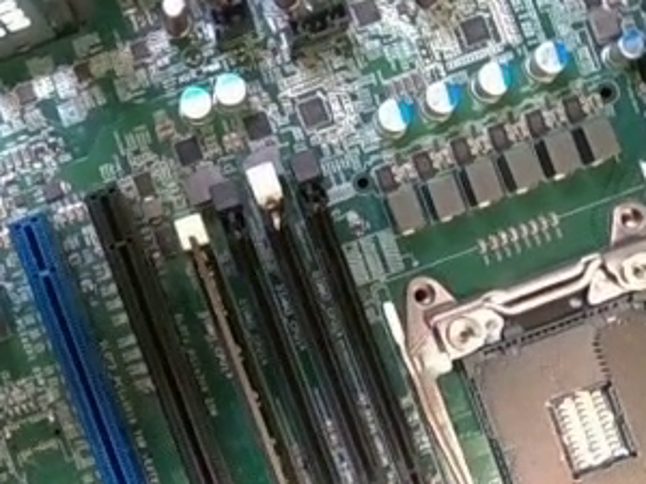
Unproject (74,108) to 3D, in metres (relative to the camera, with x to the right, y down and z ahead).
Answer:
(-0.064, -0.035, 0.218)

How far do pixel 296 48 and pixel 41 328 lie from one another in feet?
0.317

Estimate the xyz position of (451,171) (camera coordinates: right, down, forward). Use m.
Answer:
(0.032, -0.018, 0.224)

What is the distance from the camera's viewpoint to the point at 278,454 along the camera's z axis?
21.2 centimetres

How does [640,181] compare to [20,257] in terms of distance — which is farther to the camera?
[640,181]

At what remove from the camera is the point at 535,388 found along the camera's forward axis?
21.9 cm

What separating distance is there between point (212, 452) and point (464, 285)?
0.252 ft

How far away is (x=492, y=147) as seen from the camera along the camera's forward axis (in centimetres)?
22.5

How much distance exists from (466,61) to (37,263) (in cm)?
12.0

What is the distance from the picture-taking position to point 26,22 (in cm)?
20.2

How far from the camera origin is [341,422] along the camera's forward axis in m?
0.213

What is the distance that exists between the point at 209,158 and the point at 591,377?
112 mm

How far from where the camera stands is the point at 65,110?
21.8 cm

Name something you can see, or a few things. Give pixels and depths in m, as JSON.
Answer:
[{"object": "empty processor socket", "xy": [597, 426], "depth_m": 0.221}]

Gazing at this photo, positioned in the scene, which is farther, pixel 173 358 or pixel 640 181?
pixel 640 181

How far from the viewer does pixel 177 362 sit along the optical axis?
0.678 feet

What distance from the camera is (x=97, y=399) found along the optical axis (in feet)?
0.662
